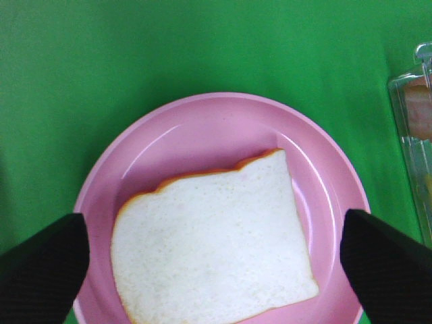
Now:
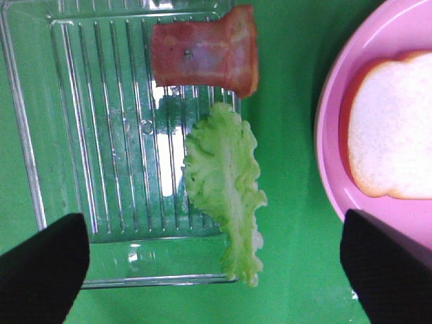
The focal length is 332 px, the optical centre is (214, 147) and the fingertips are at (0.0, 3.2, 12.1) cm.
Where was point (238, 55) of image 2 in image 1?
out of view
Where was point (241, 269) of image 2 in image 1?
out of view
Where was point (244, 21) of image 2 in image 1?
out of view
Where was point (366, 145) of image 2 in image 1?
[138, 286]
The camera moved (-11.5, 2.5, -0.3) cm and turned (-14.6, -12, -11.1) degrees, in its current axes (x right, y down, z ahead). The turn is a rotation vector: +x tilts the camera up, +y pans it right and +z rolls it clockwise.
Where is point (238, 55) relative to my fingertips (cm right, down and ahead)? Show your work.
Match in image 1: out of view, so can't triangulate
Estimated depth ≈ 17.3 cm
Right of the camera = (x - centre x) × depth / focal length = (238 - 214) × 17.3 / 332 = 1.3 cm
Down from the camera = (y - centre y) × depth / focal length = (55 - 147) × 17.3 / 332 = -4.8 cm
From the fingertips = (right, down, depth) - fingertips = (1.3, -4.8, 17.3) - (0.0, 3.2, 12.1) = (1.3, -8.0, 5.2) cm
Between the fingers? no
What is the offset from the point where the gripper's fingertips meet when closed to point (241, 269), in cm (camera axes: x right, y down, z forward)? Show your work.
Match in image 1: out of view, so can't triangulate
Estimated depth ≈ 20.3 cm
Right of the camera = (x - centre x) × depth / focal length = (241 - 214) × 20.3 / 332 = 1.7 cm
Down from the camera = (y - centre y) × depth / focal length = (269 - 147) × 20.3 / 332 = 7.5 cm
From the fingertips = (right, down, depth) - fingertips = (1.7, 7.5, 20.3) - (0.0, 3.2, 12.1) = (1.7, 4.3, 8.2) cm
Between the fingers? no
